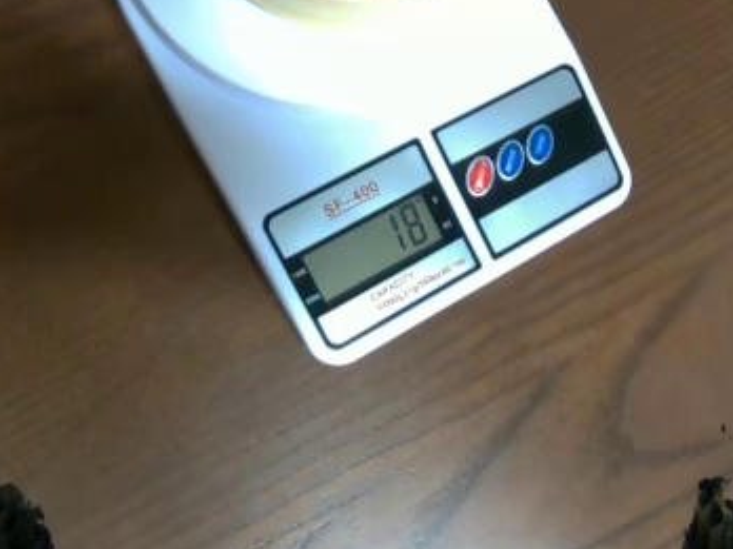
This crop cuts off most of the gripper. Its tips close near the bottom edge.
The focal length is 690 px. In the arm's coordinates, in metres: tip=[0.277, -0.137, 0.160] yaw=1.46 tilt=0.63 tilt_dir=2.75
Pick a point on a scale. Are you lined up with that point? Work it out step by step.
Scale: at (403, 137)
Where the gripper would land if it went straight down: (280, 446)
Error right in the picture ≈ 0.042 m
Error up in the picture ≈ 0.115 m
Picture right, in the arm's axes = (cos(yaw), sin(yaw)) = (cos(1.46), sin(1.46)) = (0.111, 0.994)
Picture up, in the arm's axes = (-sin(yaw), cos(yaw)) = (-0.994, 0.111)
Move = error right * picture right + error up * picture up = 0.042 * (0.111, 0.994) + 0.115 * (-0.994, 0.111) = (-0.110, 0.055) m
Goal = tip + move = (0.277, -0.137) + (-0.110, 0.055) = (0.167, -0.082) m
Distance to move = sqrt((-0.110)^2 + 0.055^2) = 0.123 m
Lined up (within 0.02 m)? 0.123 >= 0.02, so no
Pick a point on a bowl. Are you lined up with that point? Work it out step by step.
Bowl: at (295, 1)
Where the gripper would land if it went straight down: (280, 446)
Error right in the picture ≈ -0.004 m
Error up in the picture ≈ 0.134 m
Picture right, in the arm's axes = (cos(yaw), sin(yaw)) = (cos(1.46), sin(1.46)) = (0.111, 0.994)
Picture up, in the arm's axes = (-sin(yaw), cos(yaw)) = (-0.994, 0.111)
Move = error right * picture right + error up * picture up = -0.004 * (0.111, 0.994) + 0.134 * (-0.994, 0.111) = (-0.134, 0.011) m
Goal = tip + move = (0.277, -0.137) + (-0.134, 0.011) = (0.143, -0.126) m
Distance to move = sqrt((-0.134)^2 + 0.011^2) = 0.134 m
Lined up (within 0.02 m)? 0.134 >= 0.02, so no
